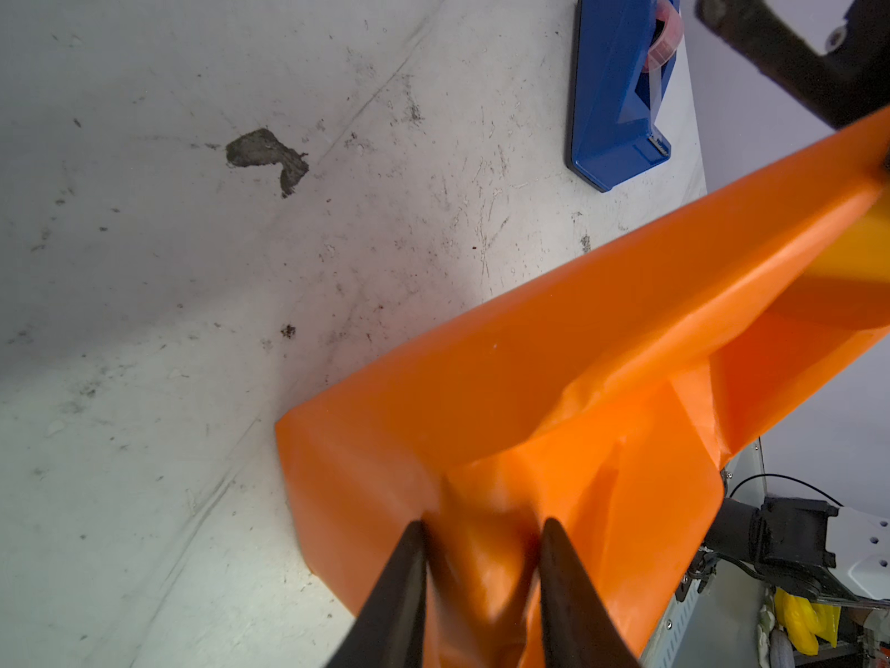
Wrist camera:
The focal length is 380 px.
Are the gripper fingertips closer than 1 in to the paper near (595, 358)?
No.
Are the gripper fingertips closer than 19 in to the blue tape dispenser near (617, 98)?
Yes.
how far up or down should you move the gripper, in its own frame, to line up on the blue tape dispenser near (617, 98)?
4.2 in up.
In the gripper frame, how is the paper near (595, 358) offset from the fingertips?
0.9 in right / 1.9 in up / 0.2 in forward.
